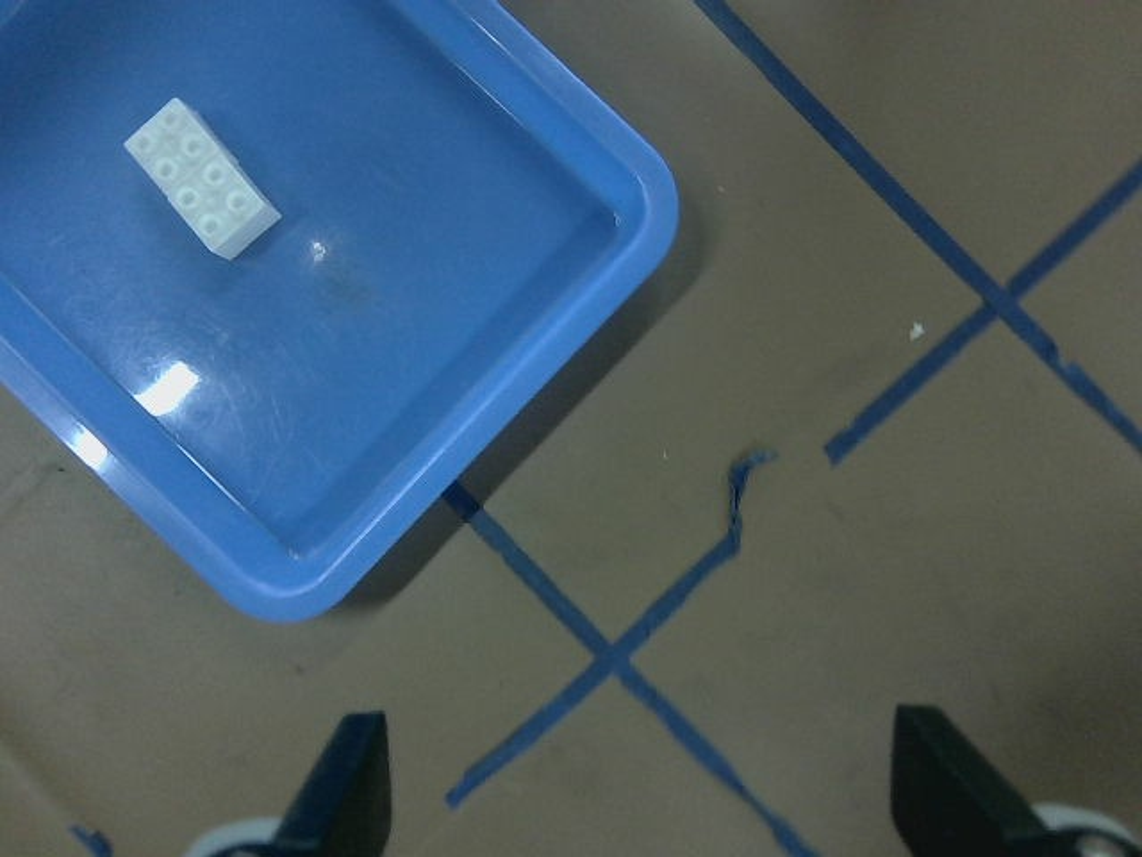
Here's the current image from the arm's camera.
Query: will need to grip the block, how wide is it
Answer in meters.
Result: 0.035
Query: What's your best estimate of how long the block is, in meters?
Result: 0.068
Query: What's the camera depth reading for the block, in meters?
Result: 0.365
